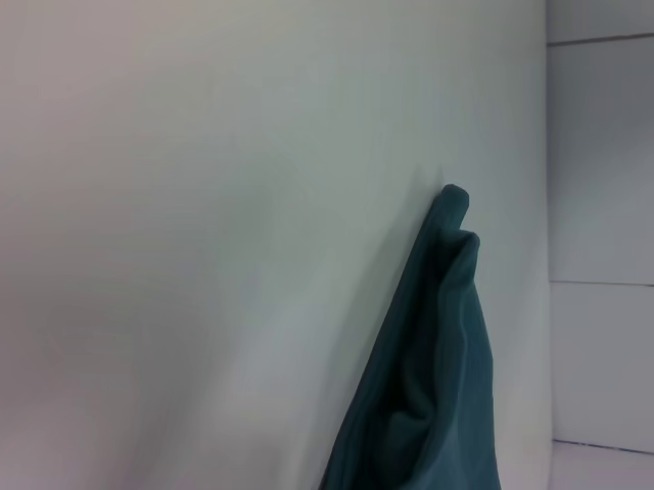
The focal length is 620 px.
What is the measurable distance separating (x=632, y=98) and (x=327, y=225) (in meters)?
0.801

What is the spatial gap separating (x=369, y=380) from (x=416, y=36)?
0.176m

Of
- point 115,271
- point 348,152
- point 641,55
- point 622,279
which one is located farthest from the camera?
point 622,279

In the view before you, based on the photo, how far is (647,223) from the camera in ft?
3.102

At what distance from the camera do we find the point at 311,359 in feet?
0.687

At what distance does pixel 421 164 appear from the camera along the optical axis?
332 mm

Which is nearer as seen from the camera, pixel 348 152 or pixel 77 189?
pixel 77 189

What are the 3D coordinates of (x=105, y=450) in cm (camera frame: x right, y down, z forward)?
(-4.2, 3.9, 12.2)

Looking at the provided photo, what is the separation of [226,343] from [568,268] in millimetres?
970

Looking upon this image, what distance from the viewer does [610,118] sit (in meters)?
0.889

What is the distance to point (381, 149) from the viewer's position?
27.2cm

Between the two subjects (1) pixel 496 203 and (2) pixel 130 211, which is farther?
(1) pixel 496 203

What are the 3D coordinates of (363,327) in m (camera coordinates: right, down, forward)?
(0.018, 0.032, 0.255)

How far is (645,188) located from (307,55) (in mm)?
864

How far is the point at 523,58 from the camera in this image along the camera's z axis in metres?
0.686

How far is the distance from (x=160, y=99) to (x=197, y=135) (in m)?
0.015

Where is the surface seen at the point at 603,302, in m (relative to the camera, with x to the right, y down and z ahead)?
(0.469, 0.088, 1.041)

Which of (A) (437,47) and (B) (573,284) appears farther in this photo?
(B) (573,284)

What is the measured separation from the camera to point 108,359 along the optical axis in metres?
0.123

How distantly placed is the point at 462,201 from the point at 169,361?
0.836ft

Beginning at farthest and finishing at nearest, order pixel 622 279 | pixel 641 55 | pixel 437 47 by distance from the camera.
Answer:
pixel 622 279, pixel 641 55, pixel 437 47

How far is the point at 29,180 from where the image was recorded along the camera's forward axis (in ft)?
0.345

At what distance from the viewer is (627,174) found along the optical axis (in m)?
0.919
